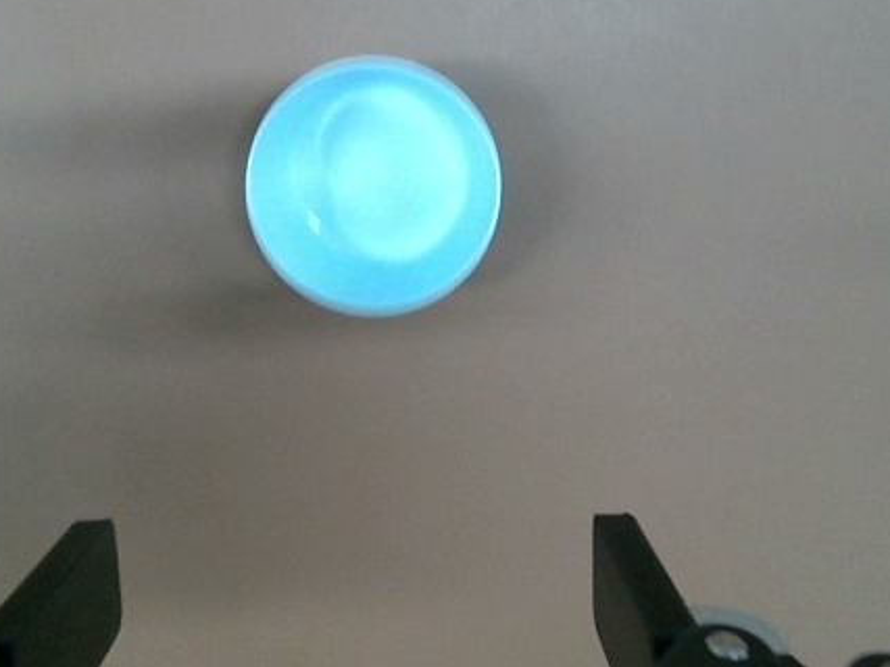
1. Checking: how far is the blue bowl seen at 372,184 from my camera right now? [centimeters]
42.4 centimetres
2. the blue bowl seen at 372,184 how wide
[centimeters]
12.6 centimetres
